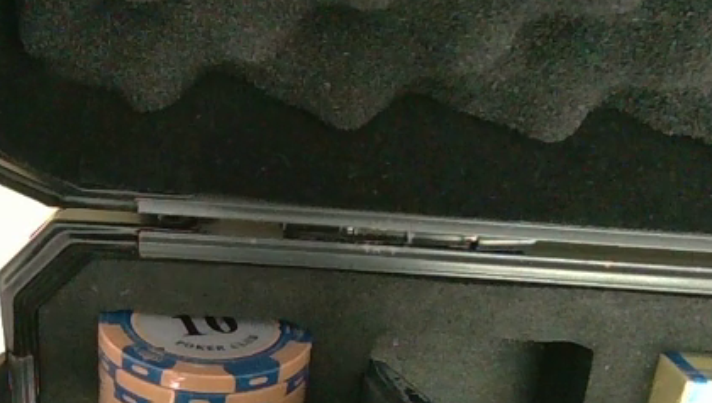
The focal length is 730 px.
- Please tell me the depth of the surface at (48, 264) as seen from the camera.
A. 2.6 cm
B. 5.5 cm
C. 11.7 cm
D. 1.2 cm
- C
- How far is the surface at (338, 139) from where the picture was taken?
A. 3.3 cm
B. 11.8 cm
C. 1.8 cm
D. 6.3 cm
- B
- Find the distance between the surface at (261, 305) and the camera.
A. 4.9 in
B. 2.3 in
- A
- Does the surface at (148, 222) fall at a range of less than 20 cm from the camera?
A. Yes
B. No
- A
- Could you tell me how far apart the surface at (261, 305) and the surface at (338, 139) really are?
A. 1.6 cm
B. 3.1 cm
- B
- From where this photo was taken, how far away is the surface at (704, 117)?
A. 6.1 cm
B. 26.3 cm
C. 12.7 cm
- C
